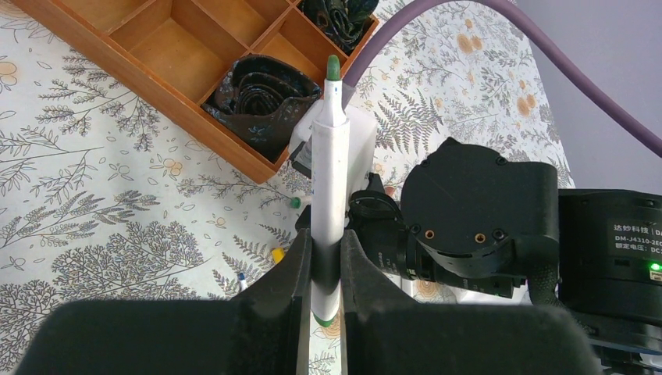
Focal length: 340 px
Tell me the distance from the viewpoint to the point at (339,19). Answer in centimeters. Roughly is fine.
Around 38 centimeters.
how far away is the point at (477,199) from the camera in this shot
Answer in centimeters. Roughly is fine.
Around 16 centimeters.
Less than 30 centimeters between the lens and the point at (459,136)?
No.
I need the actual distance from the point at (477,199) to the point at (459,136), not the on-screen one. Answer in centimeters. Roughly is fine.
Around 42 centimeters.
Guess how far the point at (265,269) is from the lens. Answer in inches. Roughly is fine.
Around 13 inches.
